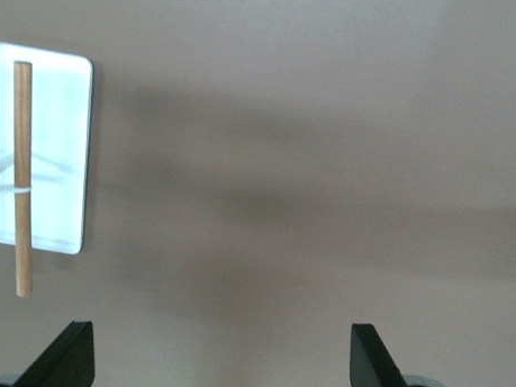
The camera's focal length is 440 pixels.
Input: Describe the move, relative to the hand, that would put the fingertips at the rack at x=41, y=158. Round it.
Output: 0.23 m left, 0.04 m up and 0.34 m forward, gripper frame.
